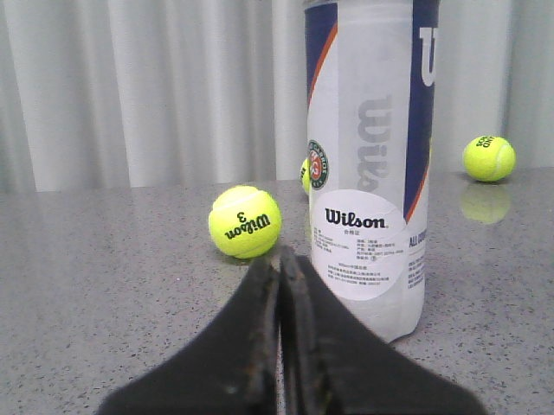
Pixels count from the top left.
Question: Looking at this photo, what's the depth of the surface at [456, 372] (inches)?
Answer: 9.7 inches, roughly.

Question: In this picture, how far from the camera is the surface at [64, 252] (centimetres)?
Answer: Roughly 43.5 centimetres.

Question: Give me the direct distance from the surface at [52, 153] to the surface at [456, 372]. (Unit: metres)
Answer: Looks like 0.623 metres.

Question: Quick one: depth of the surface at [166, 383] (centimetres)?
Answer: Looks like 6.0 centimetres.

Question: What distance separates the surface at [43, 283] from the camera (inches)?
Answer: Around 14.8 inches.

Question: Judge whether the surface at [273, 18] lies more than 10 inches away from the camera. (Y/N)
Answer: Y

